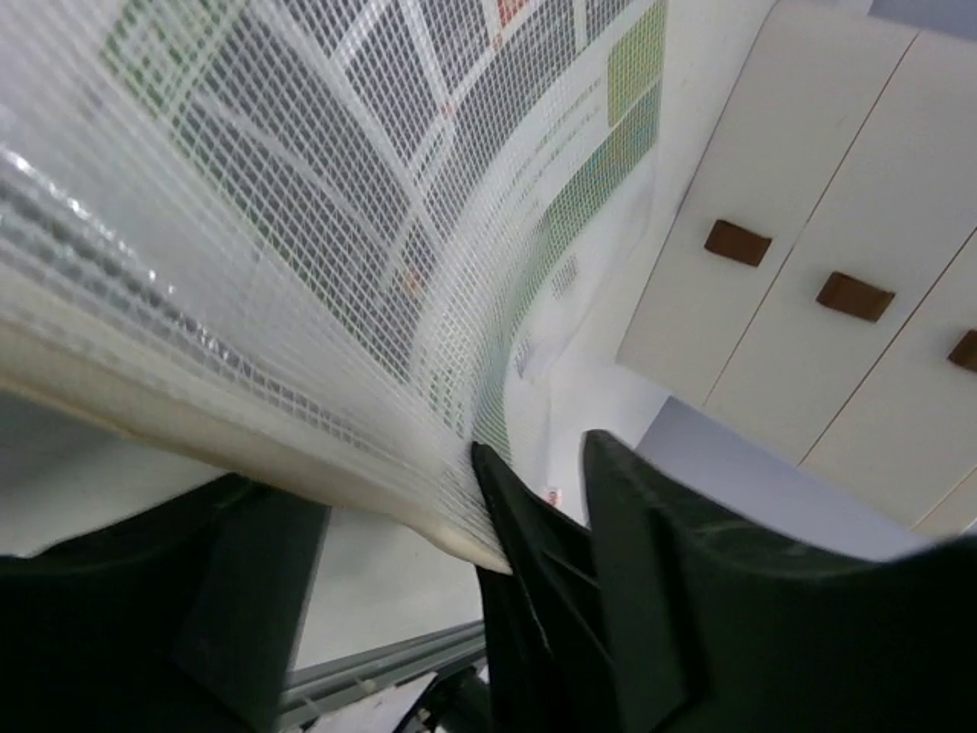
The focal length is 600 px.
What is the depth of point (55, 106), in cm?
9.3
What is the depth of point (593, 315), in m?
0.380
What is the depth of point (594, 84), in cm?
22.4
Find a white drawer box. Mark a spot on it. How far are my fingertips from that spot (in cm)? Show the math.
Where the fingertips would meet: at (455, 440), depth ≈ 14.9 cm
White drawer box: at (819, 67), depth ≈ 33.8 cm
Ahead = object depth − fingertip depth = 33.8 − 14.9 = 18.9 cm
Right of the fingertips ≈ 20.1 cm
Down from the fingertips ≈ -19.0 cm
Total distance = √(ahead² + right² + down²) = √(18.9² + 20.1² + (-19.0)²) = 33.5 cm
